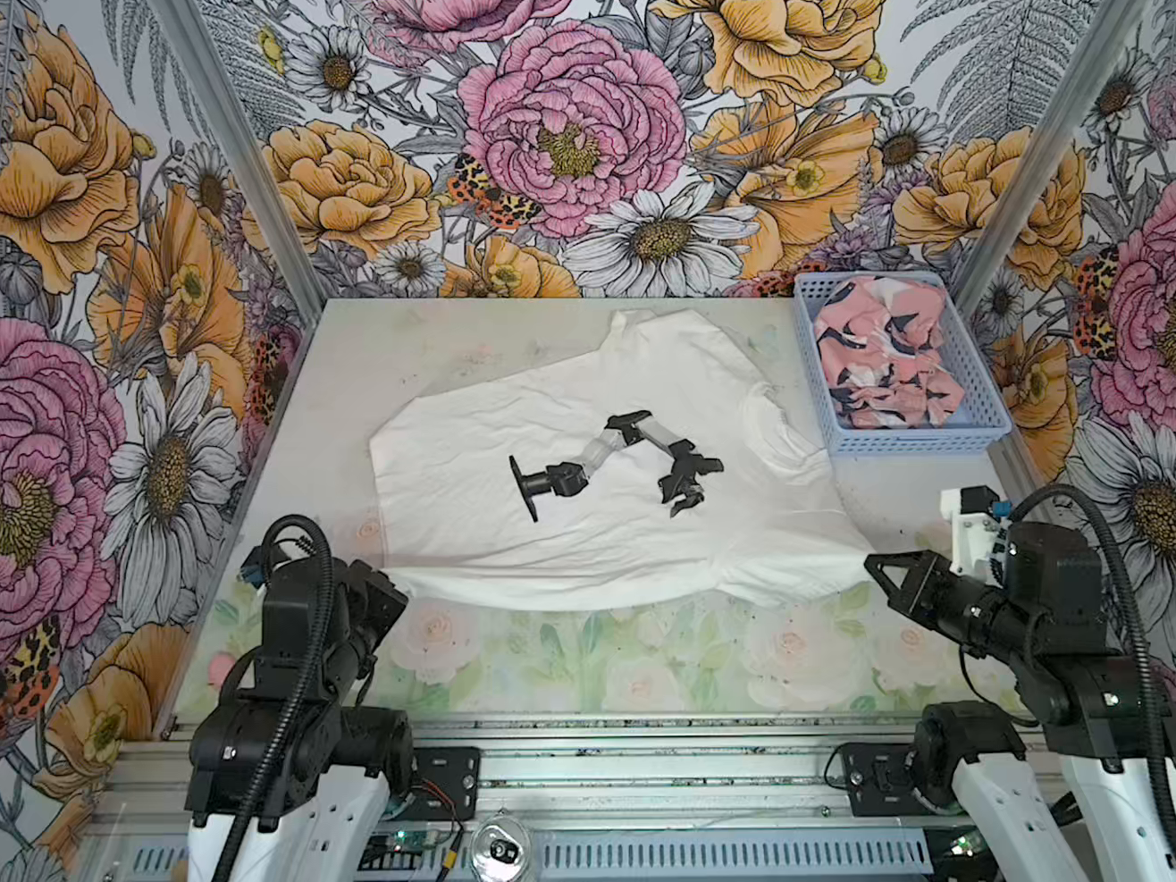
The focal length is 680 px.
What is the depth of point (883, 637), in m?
0.861
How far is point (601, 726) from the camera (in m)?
0.818
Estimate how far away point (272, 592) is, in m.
0.513
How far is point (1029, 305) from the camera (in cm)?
110.0
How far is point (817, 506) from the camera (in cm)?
92.6
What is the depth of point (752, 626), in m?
0.879
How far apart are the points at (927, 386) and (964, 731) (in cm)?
55.7
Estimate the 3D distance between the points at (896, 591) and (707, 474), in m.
0.370
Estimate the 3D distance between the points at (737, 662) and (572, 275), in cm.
69.7
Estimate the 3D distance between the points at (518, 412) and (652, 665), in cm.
44.5
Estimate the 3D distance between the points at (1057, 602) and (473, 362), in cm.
87.5
